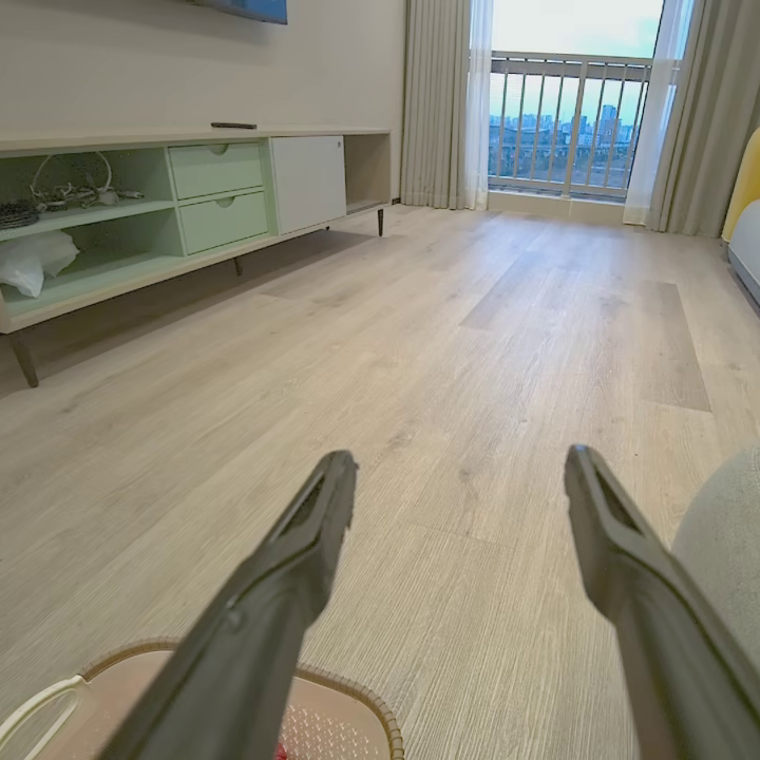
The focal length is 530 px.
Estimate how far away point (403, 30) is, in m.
3.366
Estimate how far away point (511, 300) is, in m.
1.940
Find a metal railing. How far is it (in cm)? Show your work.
Location: (562, 151)
Endpoints: (489, 121), (637, 129)
Span in the image = sqrt((637 - 489)**2 + (129 - 121)**2) = 148 px
Actual span ~ 101.4 cm
Depth = focal length * actual span / span in the image = 530 * 101.4 / 148 = 363.1 cm
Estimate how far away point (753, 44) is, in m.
3.092
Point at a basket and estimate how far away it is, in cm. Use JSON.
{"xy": [341, 726], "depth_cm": 44.0}
